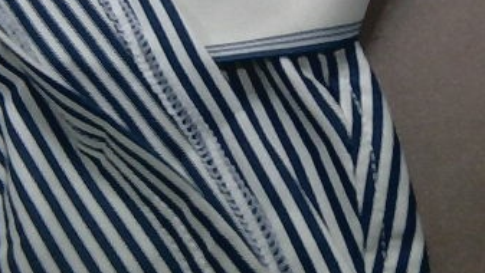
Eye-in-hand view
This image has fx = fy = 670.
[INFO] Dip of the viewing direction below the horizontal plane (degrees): 69
